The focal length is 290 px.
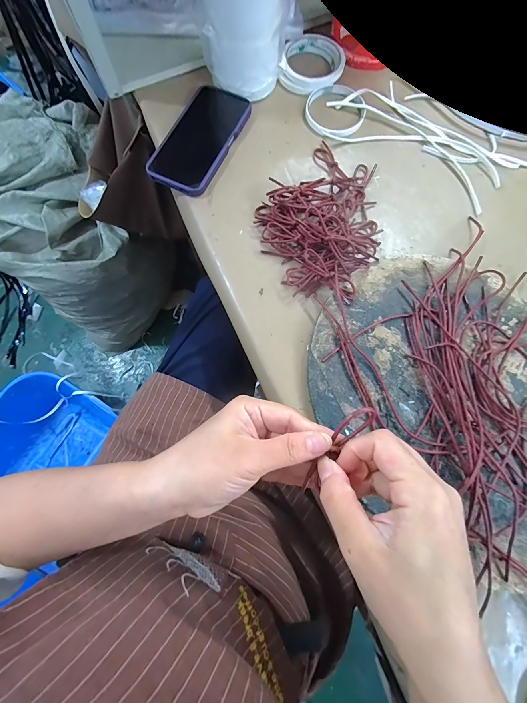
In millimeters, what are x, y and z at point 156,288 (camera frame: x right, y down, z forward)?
(-339, -199, 926)

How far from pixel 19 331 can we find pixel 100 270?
572 millimetres

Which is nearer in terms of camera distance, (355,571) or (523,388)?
(355,571)

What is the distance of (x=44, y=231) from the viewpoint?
623 mm

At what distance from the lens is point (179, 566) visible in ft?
0.809

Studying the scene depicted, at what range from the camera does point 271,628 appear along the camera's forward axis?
0.877 feet

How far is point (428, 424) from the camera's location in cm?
29.8

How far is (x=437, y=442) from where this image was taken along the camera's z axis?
0.290 m

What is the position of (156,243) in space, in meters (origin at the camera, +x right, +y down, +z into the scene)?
(-0.263, -0.266, 0.717)

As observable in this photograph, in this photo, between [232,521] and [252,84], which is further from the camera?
[252,84]

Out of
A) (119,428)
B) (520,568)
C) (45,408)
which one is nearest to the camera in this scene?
(520,568)

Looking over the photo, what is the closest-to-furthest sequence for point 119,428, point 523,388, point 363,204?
point 523,388
point 363,204
point 119,428

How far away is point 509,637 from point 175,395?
424 millimetres

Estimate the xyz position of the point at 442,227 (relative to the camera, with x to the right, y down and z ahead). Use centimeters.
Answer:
(22.4, -15.5, 36.4)

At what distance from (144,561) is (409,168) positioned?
1.703ft

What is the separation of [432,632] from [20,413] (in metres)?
1.054

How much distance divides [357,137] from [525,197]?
22.6 cm

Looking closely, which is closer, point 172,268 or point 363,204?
point 363,204

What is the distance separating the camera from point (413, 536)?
14.8 centimetres

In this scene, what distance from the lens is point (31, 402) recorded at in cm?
85.1

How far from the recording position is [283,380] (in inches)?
12.82

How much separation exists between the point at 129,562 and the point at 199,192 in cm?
39.4

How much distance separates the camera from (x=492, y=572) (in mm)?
268
